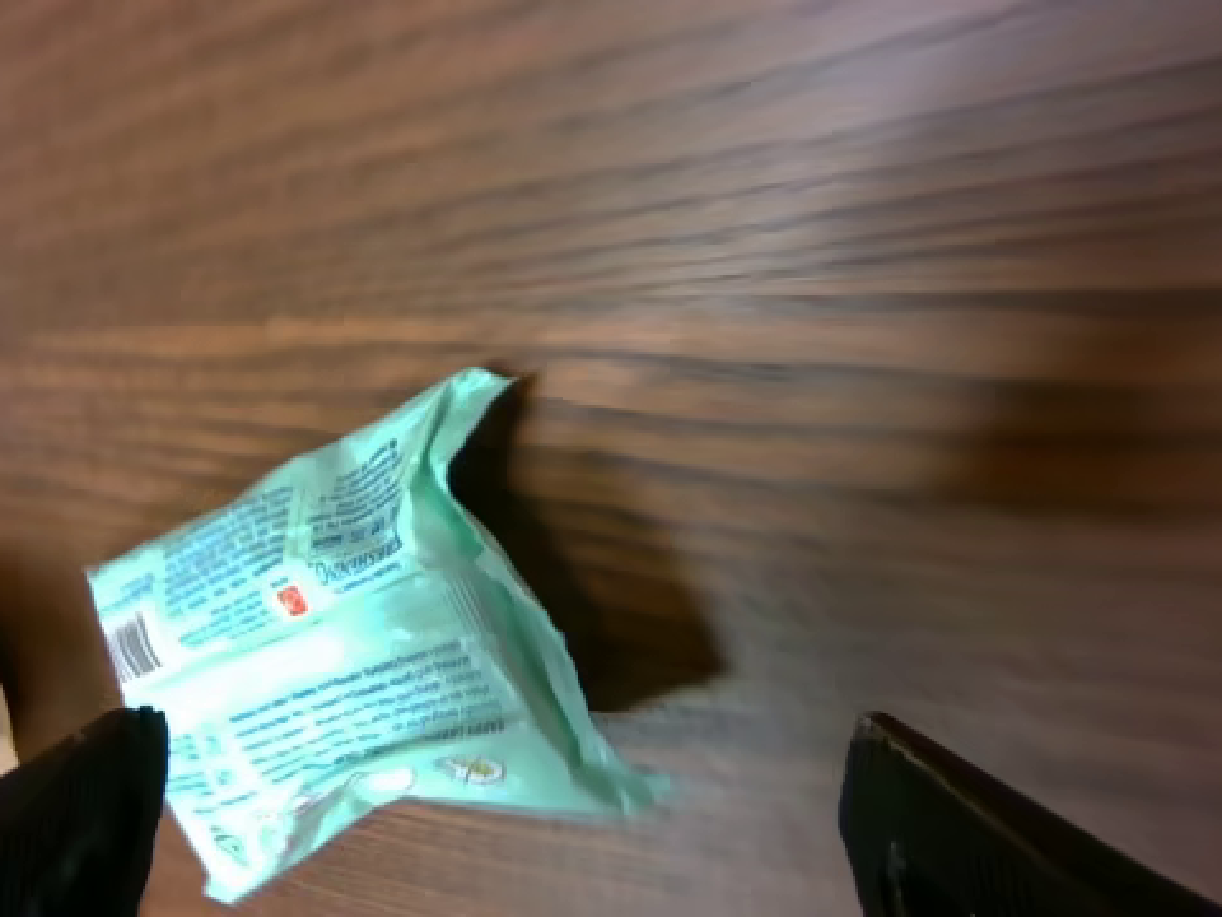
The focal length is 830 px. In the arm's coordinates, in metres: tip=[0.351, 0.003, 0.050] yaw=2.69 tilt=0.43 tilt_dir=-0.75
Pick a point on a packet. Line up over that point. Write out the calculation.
Packet: at (334, 638)
Where the gripper would land: (634, 563)
Error right in the picture ≈ -0.045 m
Error up in the picture ≈ -0.011 m
Picture right, in the arm's axes = (cos(yaw), sin(yaw)) = (cos(2.69), sin(2.69)) = (-0.900, 0.436)
Picture up, in the arm's axes = (-sin(yaw), cos(yaw)) = (-0.436, -0.900)
Move = error right × picture right + error up × picture up = -0.045 × (-0.900, 0.436) + (-0.011) × (-0.436, -0.900) = (0.045, -0.010) m
Target = tip + move = (0.351, 0.003) + (0.045, -0.010) = (0.396, -0.007) m
Distance to move = √(0.045² + (-0.010)²) = 0.046 m
Lined up before the move (within 0.02 m)? 0.046 ≥ 0.02, so no
